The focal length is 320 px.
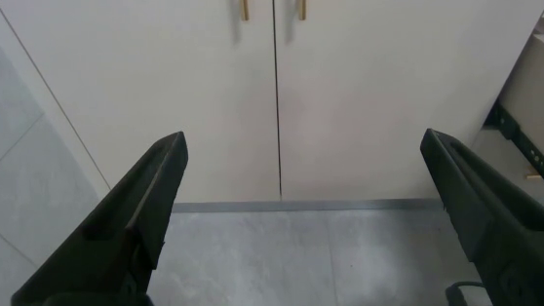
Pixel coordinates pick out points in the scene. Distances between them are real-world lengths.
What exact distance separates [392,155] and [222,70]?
386 millimetres

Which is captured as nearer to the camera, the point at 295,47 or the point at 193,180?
the point at 295,47

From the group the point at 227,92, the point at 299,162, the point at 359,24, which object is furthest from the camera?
the point at 299,162

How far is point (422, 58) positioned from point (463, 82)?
9.7 cm

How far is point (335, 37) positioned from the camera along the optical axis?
0.490 m

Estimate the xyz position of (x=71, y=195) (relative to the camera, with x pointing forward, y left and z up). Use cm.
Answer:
(67.2, 42.0, -8.9)

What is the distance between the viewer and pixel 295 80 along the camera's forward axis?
542 millimetres

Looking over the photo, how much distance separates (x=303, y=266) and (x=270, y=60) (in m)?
0.491

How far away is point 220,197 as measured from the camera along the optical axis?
76.2 centimetres

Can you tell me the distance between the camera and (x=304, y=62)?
1.708 feet

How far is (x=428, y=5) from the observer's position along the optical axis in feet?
1.489

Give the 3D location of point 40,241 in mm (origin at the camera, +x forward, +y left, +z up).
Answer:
(599, 433, -165)

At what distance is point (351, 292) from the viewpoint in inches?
27.92

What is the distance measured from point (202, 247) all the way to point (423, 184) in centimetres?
55.5

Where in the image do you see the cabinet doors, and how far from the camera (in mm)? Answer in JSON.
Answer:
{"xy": [275, 74], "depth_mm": 538}

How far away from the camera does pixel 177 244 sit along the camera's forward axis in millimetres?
807

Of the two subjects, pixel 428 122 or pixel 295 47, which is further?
pixel 428 122

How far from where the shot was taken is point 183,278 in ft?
2.450
